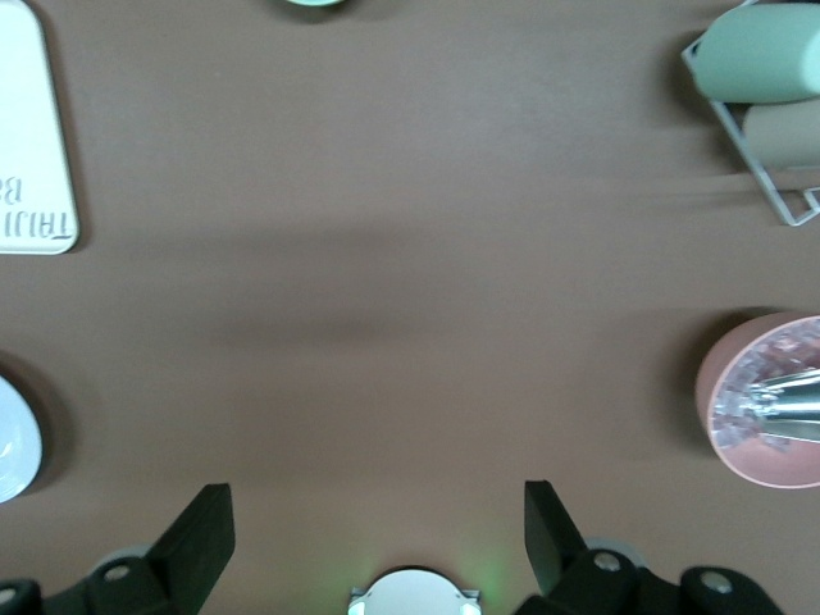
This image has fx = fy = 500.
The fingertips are 16 inches off the table.
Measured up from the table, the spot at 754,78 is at 4 inches.
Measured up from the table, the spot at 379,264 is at 0 inches.
